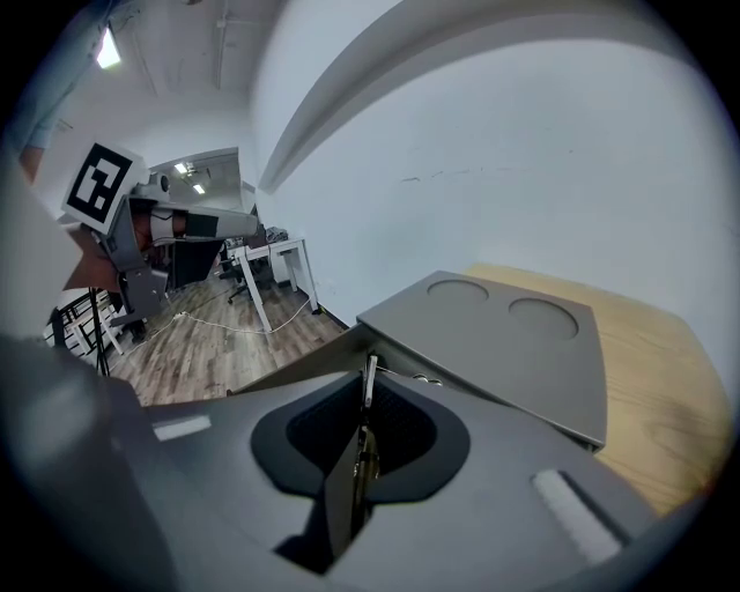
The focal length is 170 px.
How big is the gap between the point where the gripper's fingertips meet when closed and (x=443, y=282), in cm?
19.8

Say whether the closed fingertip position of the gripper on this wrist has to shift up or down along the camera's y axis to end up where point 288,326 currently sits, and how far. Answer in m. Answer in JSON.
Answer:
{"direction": "down", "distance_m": 0.286}

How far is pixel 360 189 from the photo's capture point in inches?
29.35

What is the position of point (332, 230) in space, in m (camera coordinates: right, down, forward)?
(-0.254, -0.395, 1.070)

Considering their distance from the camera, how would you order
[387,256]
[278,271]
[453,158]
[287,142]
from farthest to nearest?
[278,271]
[287,142]
[387,256]
[453,158]

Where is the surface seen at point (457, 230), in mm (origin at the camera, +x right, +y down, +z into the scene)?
(262, -189, 488)

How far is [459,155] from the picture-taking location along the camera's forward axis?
1.271 ft

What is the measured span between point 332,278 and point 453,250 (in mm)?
968

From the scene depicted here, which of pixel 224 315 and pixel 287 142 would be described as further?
pixel 224 315

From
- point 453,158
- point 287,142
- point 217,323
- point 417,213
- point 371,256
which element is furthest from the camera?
point 217,323

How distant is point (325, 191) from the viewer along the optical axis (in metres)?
0.980

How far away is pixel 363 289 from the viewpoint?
3.348 feet

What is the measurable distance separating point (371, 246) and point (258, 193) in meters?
2.295

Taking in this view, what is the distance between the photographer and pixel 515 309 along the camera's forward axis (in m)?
0.170

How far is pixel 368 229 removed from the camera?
0.805 metres

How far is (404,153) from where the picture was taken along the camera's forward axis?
1.681 feet

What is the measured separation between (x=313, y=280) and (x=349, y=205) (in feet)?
3.231

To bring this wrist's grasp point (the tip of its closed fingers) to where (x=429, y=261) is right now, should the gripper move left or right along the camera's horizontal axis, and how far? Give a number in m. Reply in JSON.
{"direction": "right", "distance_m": 0.215}

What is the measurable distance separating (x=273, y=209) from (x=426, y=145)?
2431 millimetres

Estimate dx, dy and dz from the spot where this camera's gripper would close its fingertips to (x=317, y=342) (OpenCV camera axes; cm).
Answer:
(-44.2, 36.5, 126.2)

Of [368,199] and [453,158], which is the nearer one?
[453,158]

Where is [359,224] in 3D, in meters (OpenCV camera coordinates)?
(-0.066, -0.341, 0.847)

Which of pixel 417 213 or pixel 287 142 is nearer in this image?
pixel 417 213

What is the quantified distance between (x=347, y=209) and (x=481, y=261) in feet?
2.323

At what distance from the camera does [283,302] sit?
6.773 feet

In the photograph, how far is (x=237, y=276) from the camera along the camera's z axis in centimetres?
213.6

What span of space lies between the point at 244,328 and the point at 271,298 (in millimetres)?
666
